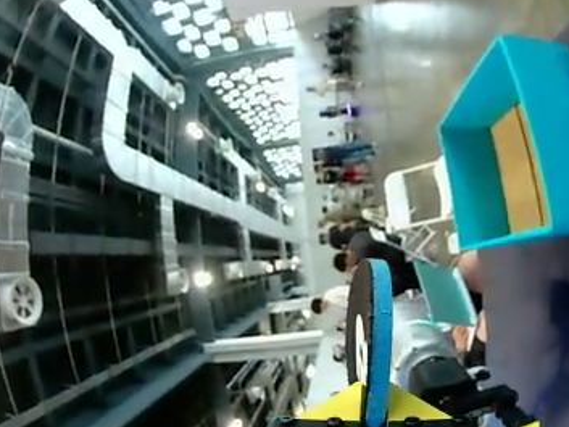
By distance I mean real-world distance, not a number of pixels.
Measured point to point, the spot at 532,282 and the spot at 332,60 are 7.6 m apart.
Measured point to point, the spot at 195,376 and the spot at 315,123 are 6.3 m apart.
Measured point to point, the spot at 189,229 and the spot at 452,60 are 6.3 m apart.
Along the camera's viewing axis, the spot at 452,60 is 2.6 m out.
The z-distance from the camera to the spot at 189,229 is 7.4 m.
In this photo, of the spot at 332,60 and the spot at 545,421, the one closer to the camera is the spot at 545,421.
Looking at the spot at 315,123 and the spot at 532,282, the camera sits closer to the spot at 532,282.
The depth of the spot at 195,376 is 6.8 m.
